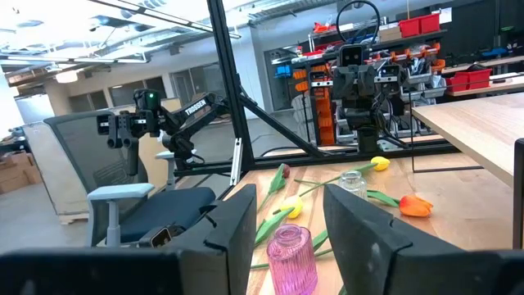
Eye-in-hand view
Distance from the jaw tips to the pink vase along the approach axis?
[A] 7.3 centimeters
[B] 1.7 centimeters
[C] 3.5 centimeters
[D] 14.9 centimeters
D
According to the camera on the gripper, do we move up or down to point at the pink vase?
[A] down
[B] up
A
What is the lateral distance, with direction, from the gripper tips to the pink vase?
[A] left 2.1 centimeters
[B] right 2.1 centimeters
B
